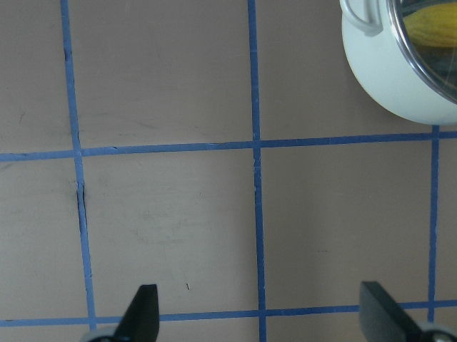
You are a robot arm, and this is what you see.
(1) Looking at this frame, how far are the fingertips from the corn?
Solution: about 34.1 cm
(2) Moving forward 7.5 cm along where it's aimed, does the hand stay short of the pot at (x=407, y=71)? True or false?
Solution: true
(3) Left or right: which way must the jaws travel to line up with the pot?
Solution: right
